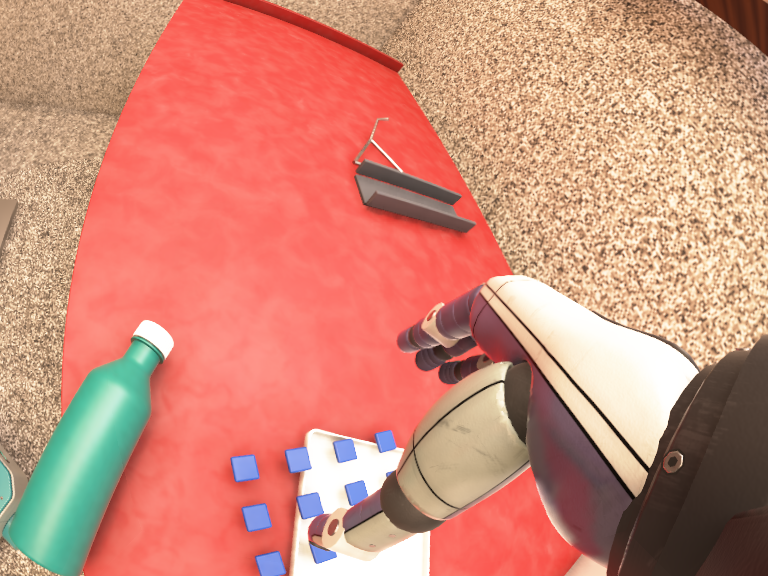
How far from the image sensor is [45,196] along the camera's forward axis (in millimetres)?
934

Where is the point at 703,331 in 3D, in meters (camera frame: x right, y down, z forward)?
(0.665, 0.091, 0.534)

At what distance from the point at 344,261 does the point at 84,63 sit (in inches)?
68.10

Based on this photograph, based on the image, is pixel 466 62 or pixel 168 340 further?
pixel 466 62

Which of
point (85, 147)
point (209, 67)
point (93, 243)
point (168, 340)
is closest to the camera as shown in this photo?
point (168, 340)

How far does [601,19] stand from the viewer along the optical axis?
0.69m

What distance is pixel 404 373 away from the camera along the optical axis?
0.44m

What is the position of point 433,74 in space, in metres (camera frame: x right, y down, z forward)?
(0.193, -0.832, 1.219)

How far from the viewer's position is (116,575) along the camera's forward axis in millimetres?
153

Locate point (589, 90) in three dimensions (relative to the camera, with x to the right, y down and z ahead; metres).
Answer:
(0.549, -0.527, 0.747)

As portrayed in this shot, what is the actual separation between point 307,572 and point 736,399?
338 millimetres

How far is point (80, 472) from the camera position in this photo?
0.487 ft

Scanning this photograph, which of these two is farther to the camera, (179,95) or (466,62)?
(466,62)

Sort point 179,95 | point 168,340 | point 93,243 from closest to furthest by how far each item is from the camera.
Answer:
point 168,340 < point 93,243 < point 179,95

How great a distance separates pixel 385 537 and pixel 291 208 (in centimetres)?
44.5

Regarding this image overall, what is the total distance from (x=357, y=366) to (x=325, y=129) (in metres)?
0.47

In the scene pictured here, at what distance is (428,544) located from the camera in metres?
0.31

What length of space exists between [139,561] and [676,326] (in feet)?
3.02

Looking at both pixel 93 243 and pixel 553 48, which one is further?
pixel 553 48

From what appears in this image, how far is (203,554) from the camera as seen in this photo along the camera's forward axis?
0.21 m

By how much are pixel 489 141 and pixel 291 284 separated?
86.7cm

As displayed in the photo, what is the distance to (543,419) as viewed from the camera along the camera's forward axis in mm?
62

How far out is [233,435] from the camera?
28.1 centimetres
